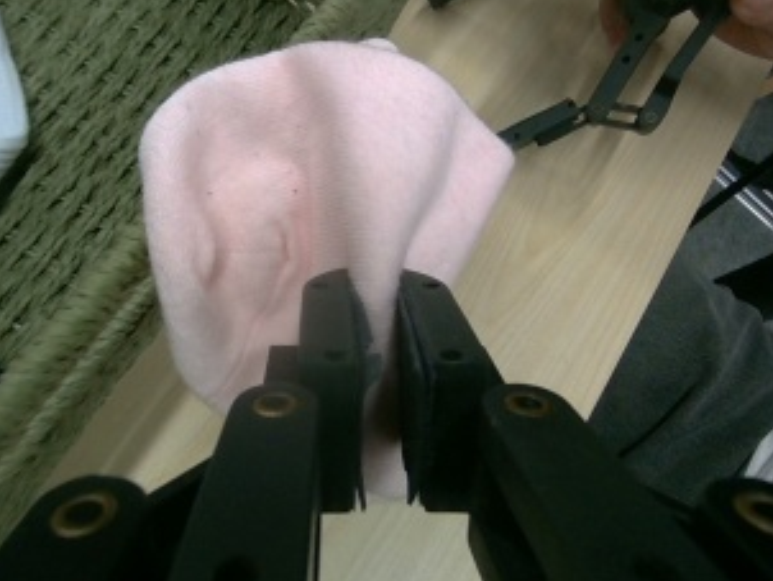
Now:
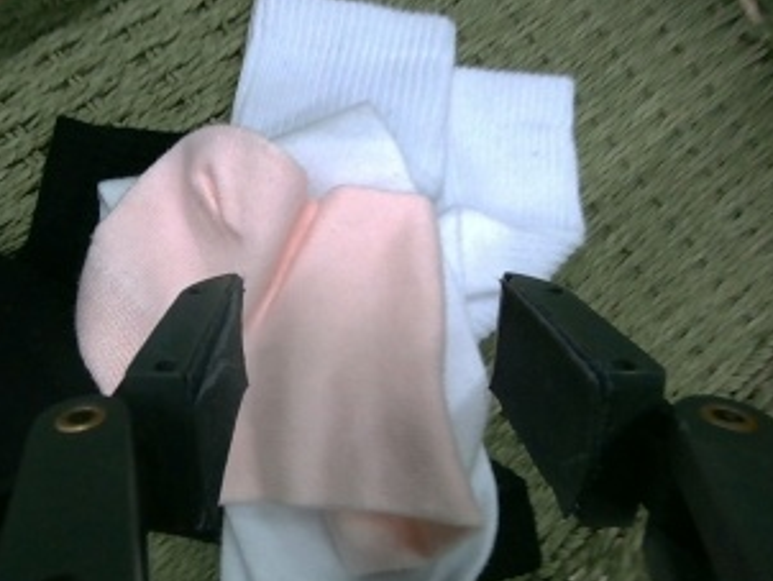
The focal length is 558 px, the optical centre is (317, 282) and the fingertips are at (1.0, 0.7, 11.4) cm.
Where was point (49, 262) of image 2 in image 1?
out of view
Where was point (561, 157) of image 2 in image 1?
[0, 77]
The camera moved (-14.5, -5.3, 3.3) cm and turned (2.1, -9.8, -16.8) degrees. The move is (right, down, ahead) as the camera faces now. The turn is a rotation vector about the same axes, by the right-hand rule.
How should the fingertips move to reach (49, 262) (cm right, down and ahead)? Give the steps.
Match in image 1: out of view, so can't triangulate
Estimated depth: about 16.2 cm
Right of the camera = (x - centre x) * depth / focal length = (49 - 317) * 16.2 / 558 = -7.8 cm
Down from the camera = (y - centre y) * depth / focal length = (262 - 282) * 16.2 / 558 = -0.6 cm
Offset = (right, down, depth) - fingertips = (-7.8, -0.6, 16.2) - (1.0, 0.7, 11.4) = (-8.8, -1.3, 4.8) cm
Would the fingertips close on that exact spot? no
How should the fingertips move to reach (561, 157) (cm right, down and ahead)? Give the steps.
Match in image 1: (0, 77)
Lens distortion: small
With the camera's turn undone = (0, 77) rotated by (-2.1, 9.8, 16.8) degrees = (180, 50)
Disparity in x = 180 - 561 = -381 px
Pixels from centre = 180 - 317 = -137 px
Depth = (focal length * move right - pixels from centre * move ahead) / disparity = (558 * (-14.5) - (-137) * 3.3) / (-381) = (-8091 - (-452.1)) / (-381) = -7638.9 / (-381) = 20.0 cm
Right of the camera = (x - centre x) * depth / focal length = (561 - 317) * 20.0 / 558 = 8.7 cm
Down from the camera = (y - centre y) * depth / focal length = (157 - 282) * 20.0 / 558 = -4.5 cm
Offset = (right, down, depth) - fingertips = (8.7, -4.5, 20.0) - (1.0, 0.7, 11.4) = (7.7, -5.2, 8.6) cm
Would the fingertips close on that exact spot? no
